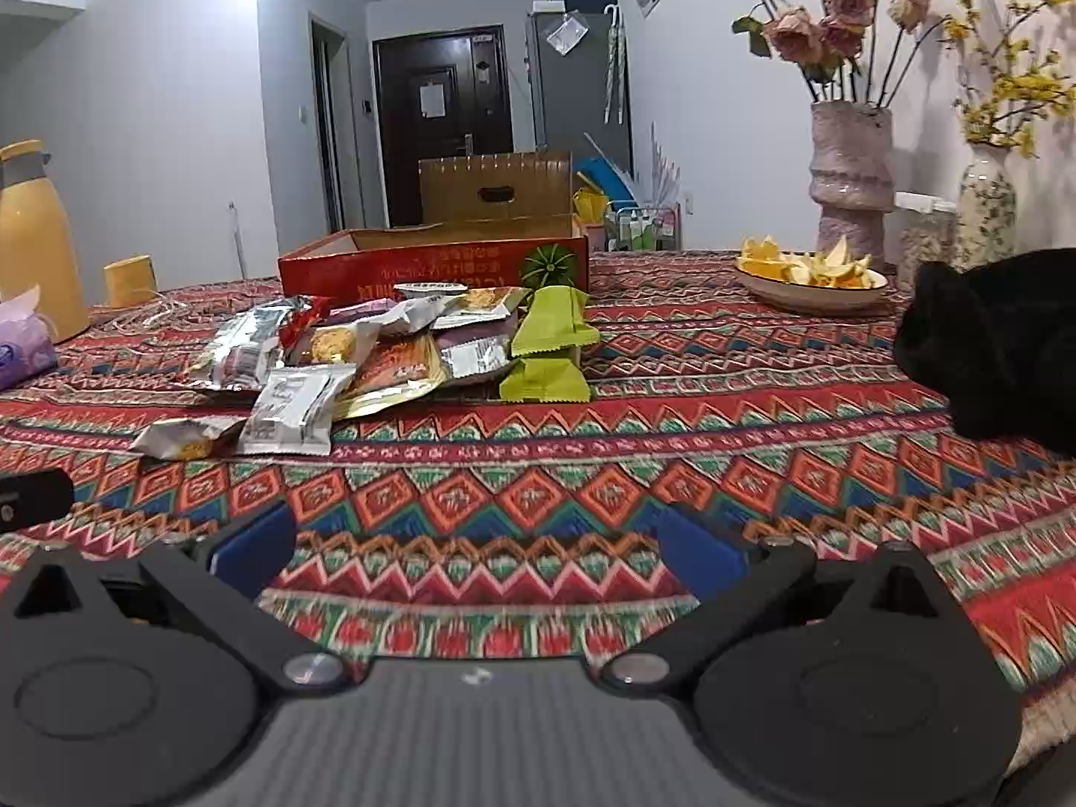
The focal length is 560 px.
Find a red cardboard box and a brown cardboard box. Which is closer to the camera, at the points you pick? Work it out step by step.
Red cardboard box: at (355, 264), depth ≈ 55.5 cm
Brown cardboard box: at (524, 183), depth ≈ 136.0 cm
Depths: 55.5 < 136.0
Closer to the camera: red cardboard box
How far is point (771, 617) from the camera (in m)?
0.067
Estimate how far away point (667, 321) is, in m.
0.481
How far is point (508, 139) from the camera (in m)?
4.596
